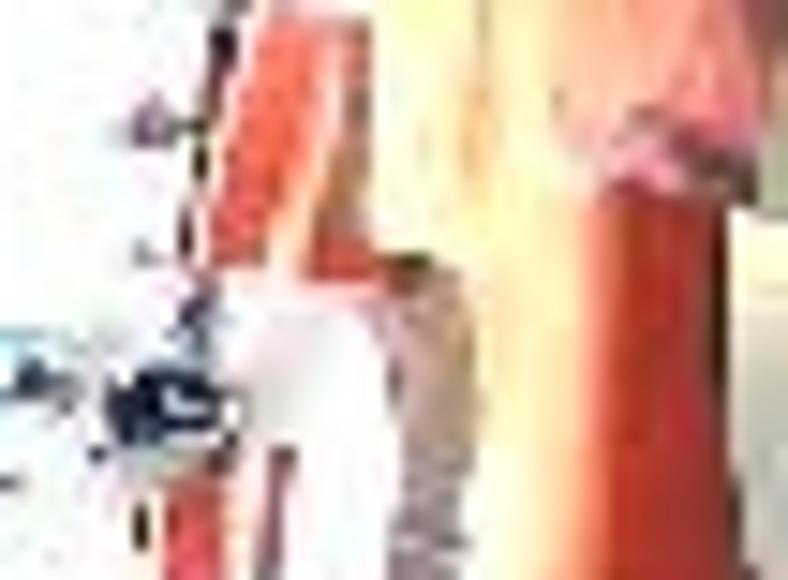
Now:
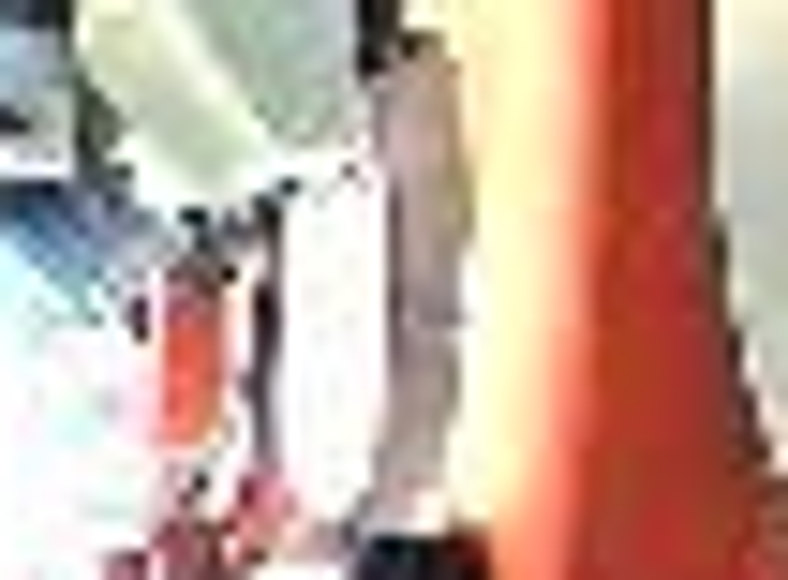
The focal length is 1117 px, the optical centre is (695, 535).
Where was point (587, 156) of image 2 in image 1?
[599, 392]
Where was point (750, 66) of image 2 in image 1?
[763, 316]
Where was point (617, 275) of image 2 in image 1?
[625, 505]
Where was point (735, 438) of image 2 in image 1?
out of view
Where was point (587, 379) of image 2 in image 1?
out of view
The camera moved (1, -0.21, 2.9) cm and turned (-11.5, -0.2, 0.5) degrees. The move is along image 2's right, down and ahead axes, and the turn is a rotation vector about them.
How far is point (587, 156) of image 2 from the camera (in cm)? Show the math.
Match in image 1: (599, 392)
Lens distortion: too large to triangulate
Depth by eye ≈ 105.6 cm
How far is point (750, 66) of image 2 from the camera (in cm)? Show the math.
Match in image 1: (763, 316)
Lens distortion: too large to triangulate
Depth by eye ≈ 61.7 cm
